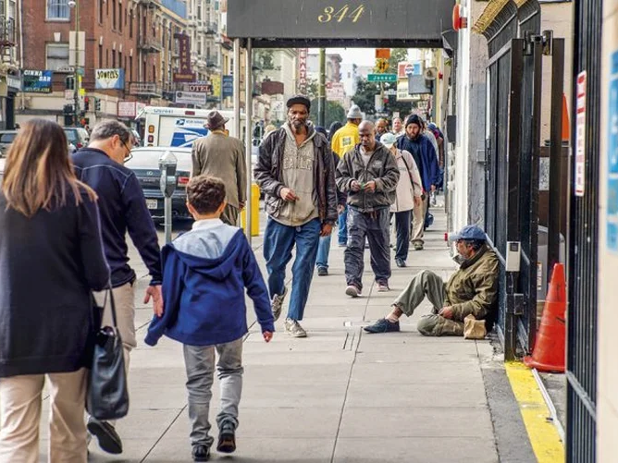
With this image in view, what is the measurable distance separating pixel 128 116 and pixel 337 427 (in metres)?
66.4

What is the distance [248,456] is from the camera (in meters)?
6.35

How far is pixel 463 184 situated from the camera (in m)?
14.2

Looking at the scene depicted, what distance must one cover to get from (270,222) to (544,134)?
4.10 meters

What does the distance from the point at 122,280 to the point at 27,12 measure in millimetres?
64157

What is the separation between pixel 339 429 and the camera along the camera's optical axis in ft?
22.5

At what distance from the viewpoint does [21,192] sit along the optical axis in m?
4.93

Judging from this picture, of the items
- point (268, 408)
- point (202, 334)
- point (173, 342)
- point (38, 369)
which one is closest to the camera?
point (38, 369)

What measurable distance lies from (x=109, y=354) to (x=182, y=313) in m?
1.17

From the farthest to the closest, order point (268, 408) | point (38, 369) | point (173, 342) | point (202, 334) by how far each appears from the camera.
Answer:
point (173, 342) > point (268, 408) > point (202, 334) > point (38, 369)

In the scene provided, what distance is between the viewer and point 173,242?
638 centimetres

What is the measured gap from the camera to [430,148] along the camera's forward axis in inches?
692

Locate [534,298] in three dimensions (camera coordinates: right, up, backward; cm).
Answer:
(155, -47, -833)

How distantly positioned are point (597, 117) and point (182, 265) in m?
2.64

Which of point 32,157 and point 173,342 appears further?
point 173,342

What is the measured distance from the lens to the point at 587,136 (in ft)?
15.1

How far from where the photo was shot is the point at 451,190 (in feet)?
62.4

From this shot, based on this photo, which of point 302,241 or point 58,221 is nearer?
point 58,221

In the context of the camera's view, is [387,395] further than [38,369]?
Yes

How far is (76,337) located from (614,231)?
250 centimetres

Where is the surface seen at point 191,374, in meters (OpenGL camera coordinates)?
(-0.62, -0.75, -6.32)

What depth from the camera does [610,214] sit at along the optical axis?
3448 mm

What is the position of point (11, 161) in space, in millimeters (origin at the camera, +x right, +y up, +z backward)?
(-1231, 291, -5015)
